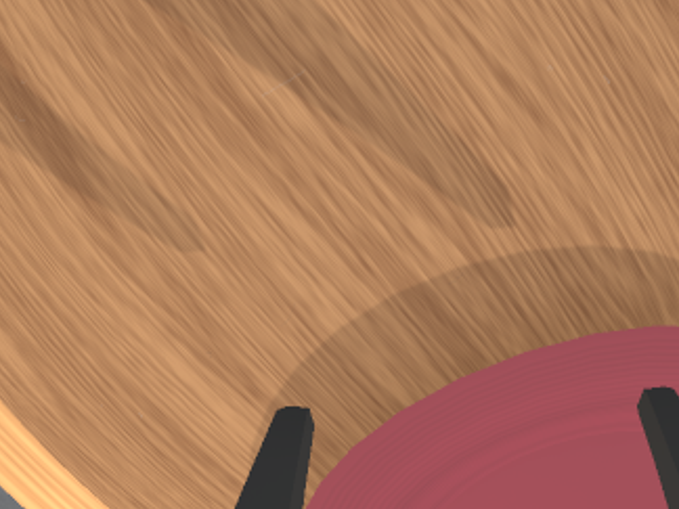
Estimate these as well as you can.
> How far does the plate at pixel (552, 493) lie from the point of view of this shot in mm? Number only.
153
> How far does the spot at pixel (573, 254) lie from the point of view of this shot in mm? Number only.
129
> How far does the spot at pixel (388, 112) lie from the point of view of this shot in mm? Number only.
123
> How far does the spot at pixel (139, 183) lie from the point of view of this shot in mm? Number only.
137
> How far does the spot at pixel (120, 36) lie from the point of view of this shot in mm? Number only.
124
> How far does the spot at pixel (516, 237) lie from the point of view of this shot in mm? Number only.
129
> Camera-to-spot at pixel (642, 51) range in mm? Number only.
109
